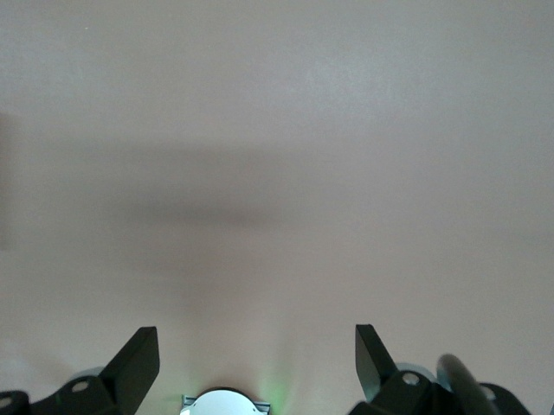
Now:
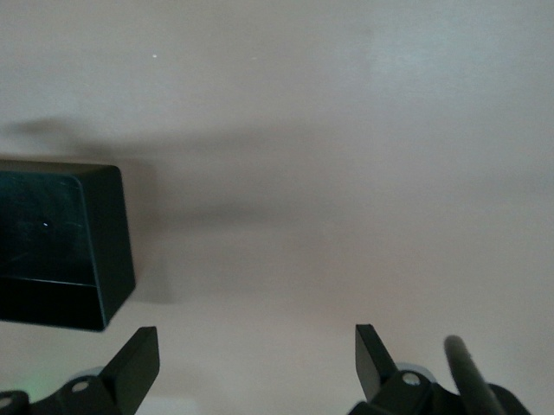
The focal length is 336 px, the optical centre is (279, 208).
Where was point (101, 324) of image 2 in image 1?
out of view
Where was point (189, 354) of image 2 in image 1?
[10, 292]
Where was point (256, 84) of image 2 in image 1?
[87, 47]
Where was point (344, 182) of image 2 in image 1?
[157, 146]
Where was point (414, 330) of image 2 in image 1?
[212, 284]
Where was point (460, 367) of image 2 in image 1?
on the gripper
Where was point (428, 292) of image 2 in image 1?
[223, 251]
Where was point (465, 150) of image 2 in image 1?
[252, 133]
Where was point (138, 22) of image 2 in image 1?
out of view
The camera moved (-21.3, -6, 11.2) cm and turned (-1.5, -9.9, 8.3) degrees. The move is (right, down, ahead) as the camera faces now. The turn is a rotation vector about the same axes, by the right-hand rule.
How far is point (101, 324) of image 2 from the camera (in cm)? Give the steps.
Match in image 1: out of view, so can't triangulate
Depth by eye ≈ 49.3 cm
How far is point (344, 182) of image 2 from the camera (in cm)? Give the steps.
Match in image 1: (157, 146)
Lens distortion: small
Without the rotation = (157, 146) rotated by (1.5, 9.9, -8.3) degrees = (211, 153)
Parallax in x = 211 - 344 = -133 px
Pixels from centre = 211 - 279 = -68 px
Depth = (focal length · move right - pixels from centre · move ahead) / parallax = (336 · (-21.3) - (-68) · 11.2) / (-133) = (-7156.8 - (-761.6)) / (-133) = -6395.2 / (-133) = 48.1 cm
